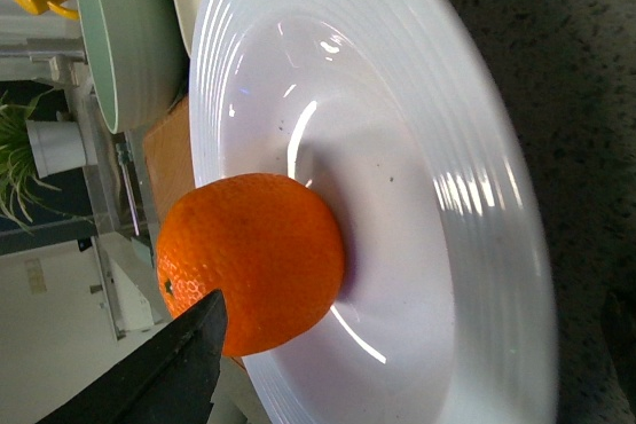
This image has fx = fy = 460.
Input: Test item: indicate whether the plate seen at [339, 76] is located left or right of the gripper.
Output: Left, that's it.
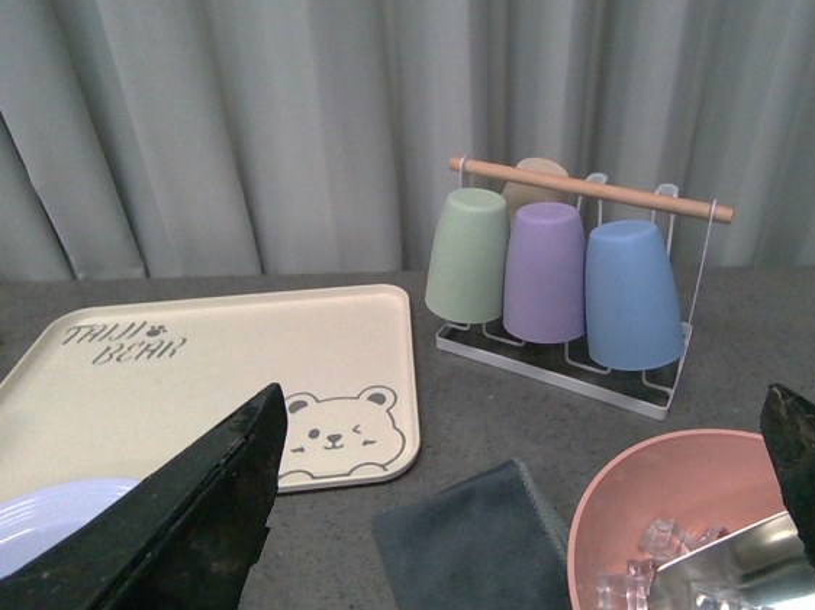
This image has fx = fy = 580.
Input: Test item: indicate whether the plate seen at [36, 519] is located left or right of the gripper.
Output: Left, that's it.
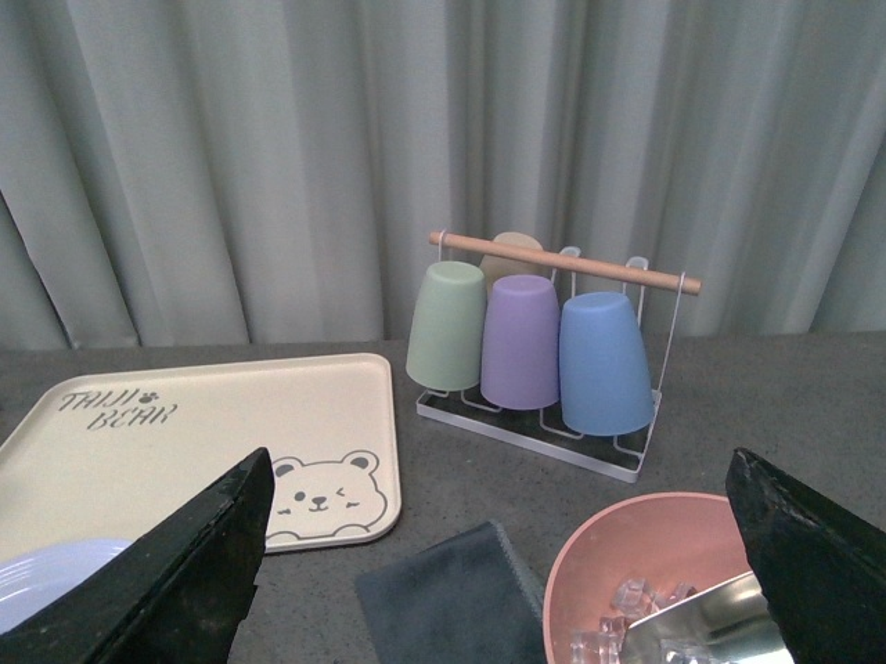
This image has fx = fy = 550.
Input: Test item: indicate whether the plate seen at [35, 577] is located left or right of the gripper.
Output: Left, that's it.
